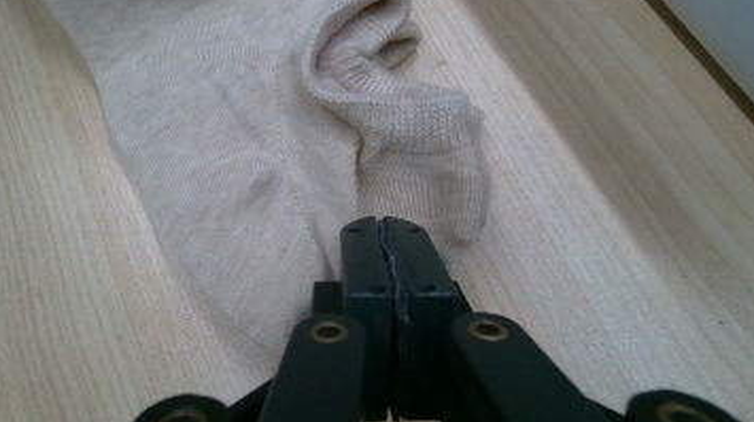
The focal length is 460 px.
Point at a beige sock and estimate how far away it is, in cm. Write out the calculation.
Pixel: (279, 141)
Edges: (127, 172), (415, 30)
Size in the image = sqrt((415 - 127)^2 + (172 - 30)^2) = 321 px
True size ≈ 8.9 cm
Depth = focal length * true size / size in the image = 460 * 8.9 / 321 = 12.8 cm
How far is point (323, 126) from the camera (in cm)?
10.8
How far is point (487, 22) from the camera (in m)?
0.132
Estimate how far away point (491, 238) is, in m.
0.114
